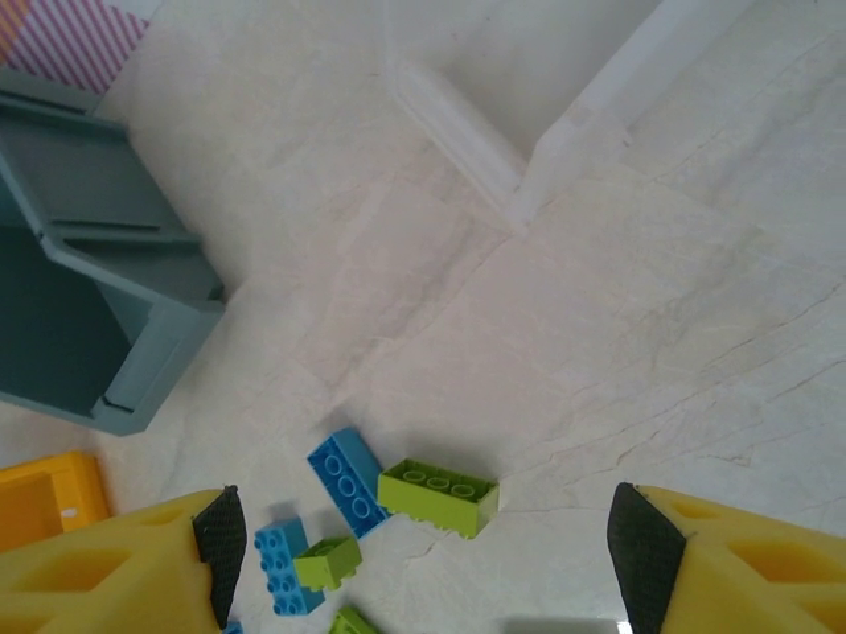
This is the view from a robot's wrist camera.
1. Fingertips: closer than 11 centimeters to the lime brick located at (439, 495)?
no
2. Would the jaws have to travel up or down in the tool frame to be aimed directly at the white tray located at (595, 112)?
up
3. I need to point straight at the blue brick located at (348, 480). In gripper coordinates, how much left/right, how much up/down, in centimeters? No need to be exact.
left 5 centimeters / down 17 centimeters
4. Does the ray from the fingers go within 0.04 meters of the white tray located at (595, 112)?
no
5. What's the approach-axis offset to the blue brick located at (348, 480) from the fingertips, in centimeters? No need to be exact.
19 centimeters
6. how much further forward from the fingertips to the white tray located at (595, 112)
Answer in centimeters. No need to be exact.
13 centimeters
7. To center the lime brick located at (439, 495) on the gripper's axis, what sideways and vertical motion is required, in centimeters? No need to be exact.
right 1 centimeter, then down 14 centimeters
